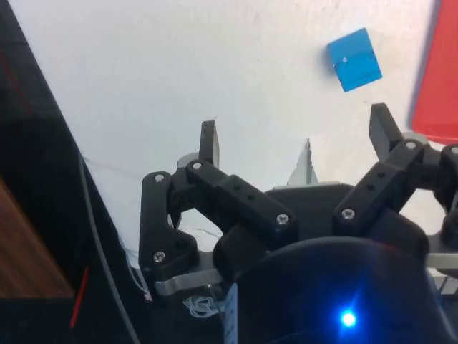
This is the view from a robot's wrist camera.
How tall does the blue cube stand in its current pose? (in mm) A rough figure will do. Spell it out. Fifty-one millimetres.
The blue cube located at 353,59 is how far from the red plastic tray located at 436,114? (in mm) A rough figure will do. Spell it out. One hundred ninety-seven millimetres.
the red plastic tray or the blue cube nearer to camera The blue cube.
